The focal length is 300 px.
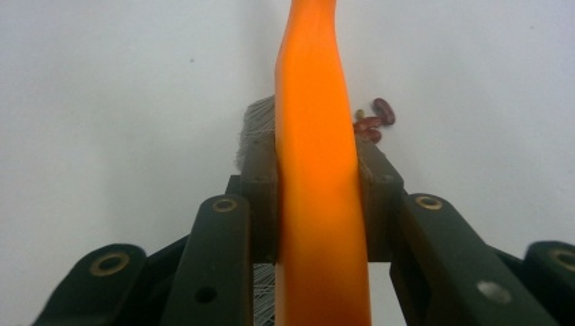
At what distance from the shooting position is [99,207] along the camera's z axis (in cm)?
14.1

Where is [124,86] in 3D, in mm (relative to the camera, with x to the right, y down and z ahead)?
(-91, -43, 164)

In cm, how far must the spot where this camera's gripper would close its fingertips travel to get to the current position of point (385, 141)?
6.0

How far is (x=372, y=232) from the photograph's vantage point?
79 millimetres

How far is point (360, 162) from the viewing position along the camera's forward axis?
3.35 inches

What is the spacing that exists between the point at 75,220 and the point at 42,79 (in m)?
0.09

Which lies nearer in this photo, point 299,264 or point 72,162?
point 299,264

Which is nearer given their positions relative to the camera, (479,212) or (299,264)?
(299,264)

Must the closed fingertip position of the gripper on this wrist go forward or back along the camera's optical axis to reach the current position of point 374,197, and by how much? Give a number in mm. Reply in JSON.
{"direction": "back", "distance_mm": 35}

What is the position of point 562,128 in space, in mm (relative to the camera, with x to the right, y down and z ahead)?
(144, -19, 153)

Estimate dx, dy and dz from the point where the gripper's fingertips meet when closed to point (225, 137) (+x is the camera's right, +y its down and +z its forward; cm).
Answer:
(-4.0, -2.2, 4.0)

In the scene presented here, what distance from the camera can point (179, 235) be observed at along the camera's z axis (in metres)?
0.14

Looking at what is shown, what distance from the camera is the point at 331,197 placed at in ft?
0.26

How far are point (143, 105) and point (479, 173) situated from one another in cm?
17.8

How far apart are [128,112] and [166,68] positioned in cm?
3.3

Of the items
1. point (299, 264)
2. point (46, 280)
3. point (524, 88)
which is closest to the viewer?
point (299, 264)

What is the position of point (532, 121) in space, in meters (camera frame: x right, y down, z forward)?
(0.130, -0.022, 0.154)

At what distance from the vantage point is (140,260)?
0.06 m

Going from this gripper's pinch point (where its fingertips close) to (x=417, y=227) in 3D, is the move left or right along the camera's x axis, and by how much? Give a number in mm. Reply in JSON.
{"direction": "right", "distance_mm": 20}

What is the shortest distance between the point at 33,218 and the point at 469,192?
8.29 inches

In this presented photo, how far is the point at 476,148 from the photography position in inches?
5.87

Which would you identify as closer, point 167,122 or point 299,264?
point 299,264

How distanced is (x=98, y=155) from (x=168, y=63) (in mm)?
64

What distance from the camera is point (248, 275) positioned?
53mm

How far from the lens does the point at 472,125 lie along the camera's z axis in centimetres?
15.4

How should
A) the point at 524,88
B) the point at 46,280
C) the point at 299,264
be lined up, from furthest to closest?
the point at 524,88, the point at 46,280, the point at 299,264

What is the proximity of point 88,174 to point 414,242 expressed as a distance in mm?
152
